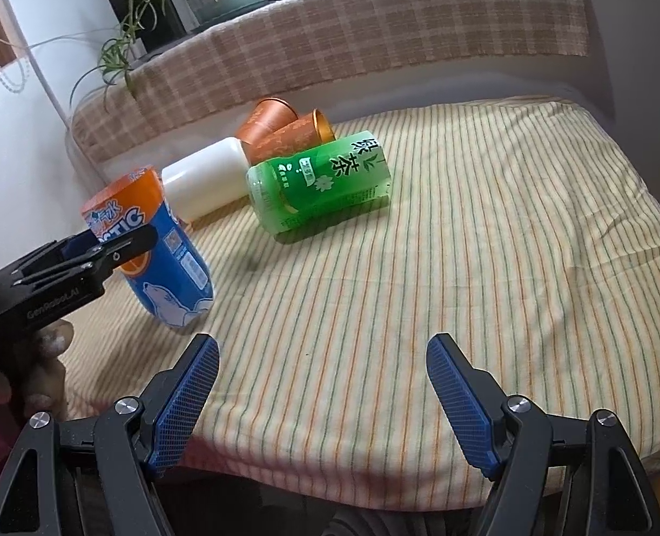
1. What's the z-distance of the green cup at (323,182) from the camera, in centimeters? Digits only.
26.5
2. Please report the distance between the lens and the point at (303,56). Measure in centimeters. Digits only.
38.1
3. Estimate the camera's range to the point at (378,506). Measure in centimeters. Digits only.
15.5
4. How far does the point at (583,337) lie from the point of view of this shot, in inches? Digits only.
6.1
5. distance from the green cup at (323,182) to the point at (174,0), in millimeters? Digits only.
1168
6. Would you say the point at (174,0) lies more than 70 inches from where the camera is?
No
